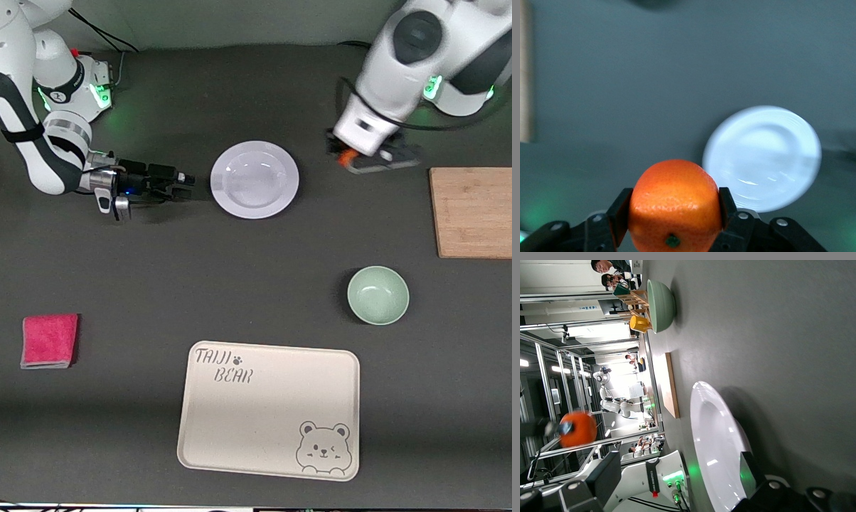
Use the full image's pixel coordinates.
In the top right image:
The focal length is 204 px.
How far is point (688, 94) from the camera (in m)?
0.37
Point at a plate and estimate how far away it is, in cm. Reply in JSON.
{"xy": [762, 157], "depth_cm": 40.6}
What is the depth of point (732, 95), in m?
0.38
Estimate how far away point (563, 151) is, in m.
0.39
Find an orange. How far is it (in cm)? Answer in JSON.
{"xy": [675, 203], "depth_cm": 12.4}
